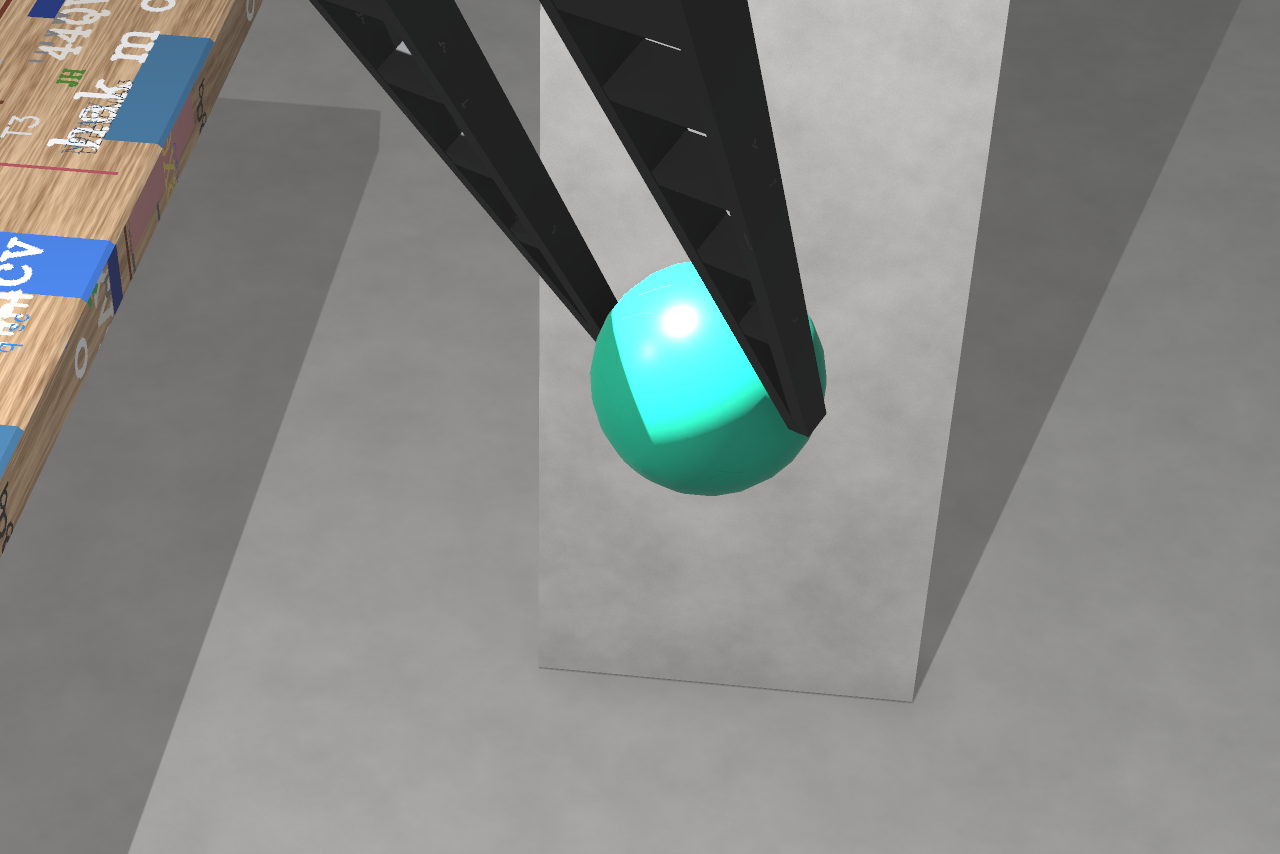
Estimate the depth separation of the spot at pixel column 198, row 113 relative to the ball at column 687, row 391. Use cm.
66cm, approximately.
Depth estimate for the spot at pixel column 55, row 501, please. Use cm.
The camera is 174cm from the spot at pixel column 55, row 501.
Farther one, the spot at pixel column 458, row 146 or the spot at pixel column 72, row 31?
Looks like the spot at pixel column 72, row 31.
how far the ball at column 687, row 391 from the spot at pixel column 72, row 31
Use cm.
It comes to 74cm.
